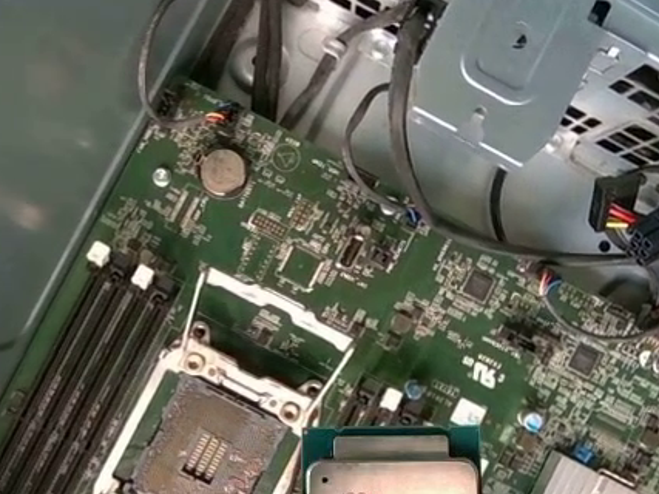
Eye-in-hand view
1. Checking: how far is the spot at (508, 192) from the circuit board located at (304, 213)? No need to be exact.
4 inches
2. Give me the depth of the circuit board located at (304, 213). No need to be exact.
11 inches
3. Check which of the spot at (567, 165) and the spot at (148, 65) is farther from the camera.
the spot at (567, 165)
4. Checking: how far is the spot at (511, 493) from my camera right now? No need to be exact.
11 inches
